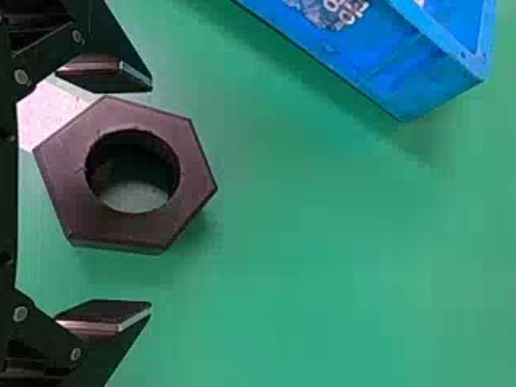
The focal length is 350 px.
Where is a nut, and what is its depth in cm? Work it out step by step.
Location: (118, 126)
Opposite edges: (98, 101), (157, 251)
Size in the image = sqrt((157 - 98)^2 + (251 - 101)^2) = 161 px
Physical size ≈ 9.1 cm
Distance from the camera = focal length * physical size / size in the image = 350 * 9.1 / 161 = 19.8 cm
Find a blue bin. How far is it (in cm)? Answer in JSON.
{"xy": [408, 47], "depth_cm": 30.4}
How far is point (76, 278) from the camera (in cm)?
21.6
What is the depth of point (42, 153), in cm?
17.6
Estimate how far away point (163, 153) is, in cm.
23.3
